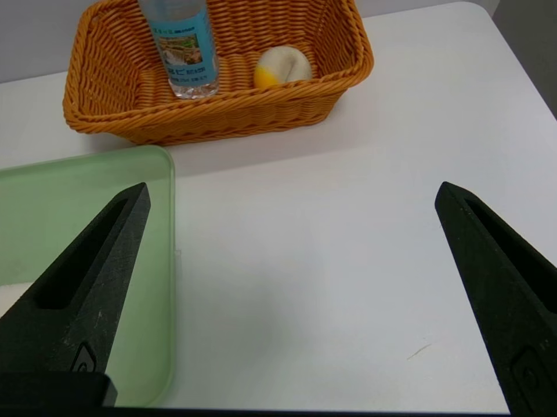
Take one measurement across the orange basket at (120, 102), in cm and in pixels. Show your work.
Actual size: about 29.7 cm
Opposite edges: (68, 72), (369, 72)
Size in pixels = 369 - 68 = 301 px
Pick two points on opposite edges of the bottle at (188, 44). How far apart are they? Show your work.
Actual size: about 5.8 cm
Opposite edges: (158, 51), (213, 40)
Size in pixels = sqrt((213 - 158)^2 + (51 - 40)^2) = 56 px
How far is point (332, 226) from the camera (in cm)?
36.2
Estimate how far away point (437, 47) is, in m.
0.461
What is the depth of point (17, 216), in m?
0.410
